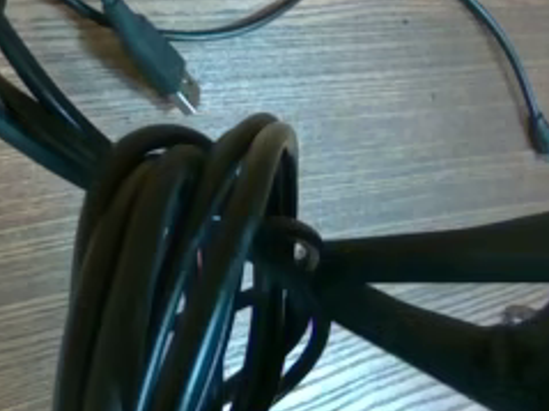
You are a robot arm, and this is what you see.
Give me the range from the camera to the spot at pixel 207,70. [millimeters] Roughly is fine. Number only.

266

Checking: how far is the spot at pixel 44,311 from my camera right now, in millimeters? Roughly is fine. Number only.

238

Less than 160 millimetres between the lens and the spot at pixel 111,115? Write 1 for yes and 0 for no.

0

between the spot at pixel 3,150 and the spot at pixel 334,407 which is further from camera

spot at pixel 334,407

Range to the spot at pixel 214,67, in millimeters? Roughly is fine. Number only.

268

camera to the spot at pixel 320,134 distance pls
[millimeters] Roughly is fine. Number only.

306

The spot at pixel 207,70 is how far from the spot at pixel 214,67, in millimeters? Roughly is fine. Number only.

3

